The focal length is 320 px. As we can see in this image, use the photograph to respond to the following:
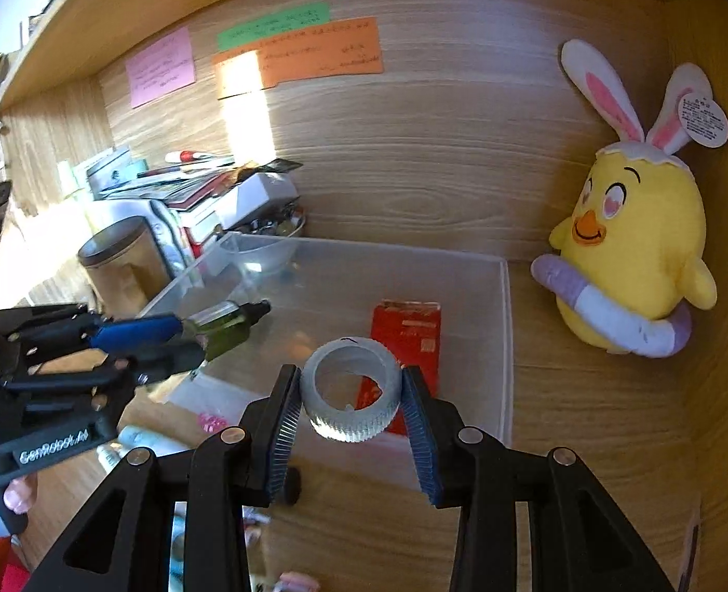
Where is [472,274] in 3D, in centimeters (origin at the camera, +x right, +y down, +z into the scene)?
(8.5, -1.7, 24.1)

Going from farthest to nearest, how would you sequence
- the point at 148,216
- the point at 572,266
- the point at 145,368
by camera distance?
the point at 148,216
the point at 572,266
the point at 145,368

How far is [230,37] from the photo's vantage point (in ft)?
0.849

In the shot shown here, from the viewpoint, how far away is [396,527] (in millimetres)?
152

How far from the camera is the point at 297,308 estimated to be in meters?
0.311

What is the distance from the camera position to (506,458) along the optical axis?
2.62 inches

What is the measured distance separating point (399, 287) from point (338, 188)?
0.521ft

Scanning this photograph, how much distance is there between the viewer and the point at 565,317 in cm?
24.4

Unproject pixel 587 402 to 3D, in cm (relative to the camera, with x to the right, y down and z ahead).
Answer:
(17.6, 8.3, 19.7)

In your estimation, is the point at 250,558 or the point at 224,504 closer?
the point at 224,504

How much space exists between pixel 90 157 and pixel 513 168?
614 millimetres

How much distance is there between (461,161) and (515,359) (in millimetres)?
202

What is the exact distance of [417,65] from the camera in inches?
9.90

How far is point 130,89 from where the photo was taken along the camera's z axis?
0.315 meters

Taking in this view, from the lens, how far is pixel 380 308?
261 mm

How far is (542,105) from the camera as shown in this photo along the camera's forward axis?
23.7 cm

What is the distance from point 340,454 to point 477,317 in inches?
6.15

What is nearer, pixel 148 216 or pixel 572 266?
pixel 572 266

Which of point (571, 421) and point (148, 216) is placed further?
point (148, 216)

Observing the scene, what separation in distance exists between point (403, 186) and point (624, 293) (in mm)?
248

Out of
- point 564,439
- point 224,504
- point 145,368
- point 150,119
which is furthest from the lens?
point 150,119

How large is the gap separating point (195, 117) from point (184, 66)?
0.078 metres

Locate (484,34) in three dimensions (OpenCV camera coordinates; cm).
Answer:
(11.7, -24.4, 21.0)
